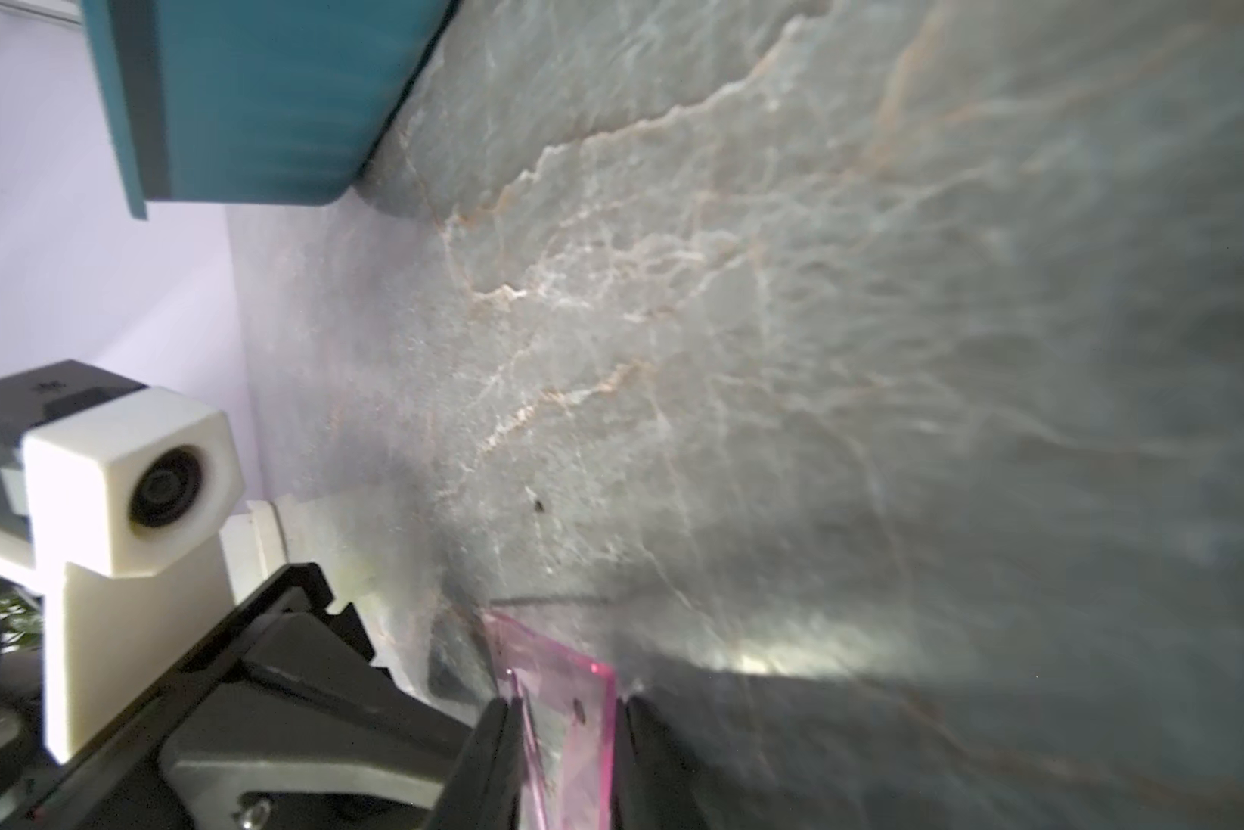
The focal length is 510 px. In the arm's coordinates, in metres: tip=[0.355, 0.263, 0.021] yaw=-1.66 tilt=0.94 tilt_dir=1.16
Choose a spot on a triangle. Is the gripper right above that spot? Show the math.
Triangle: pixel (570, 753)
Spot straight below the gripper: (610, 704)
Error right in the image ≈ -0.013 m
Error up in the image ≈ -0.020 m
Image right, in the arm's axes = (cos(yaw), sin(yaw)) = (cos(-1.66), sin(-1.66)) = (-0.089, -0.996)
Image up, in the arm's axes = (-sin(yaw), cos(yaw)) = (0.996, -0.089)
Move = error right · image right + error up · image up = -0.013 · (-0.089, -0.996) + (-0.020) · (0.996, -0.089) = (-0.019, 0.015) m
Target = tip + move = (0.355, 0.263) + (-0.019, 0.015) = (0.336, 0.278) m
Length of the move = √((-0.019)² + 0.015²) = 0.024 m
Lined up (within 0.02 m)? 0.024 ≥ 0.02, so no
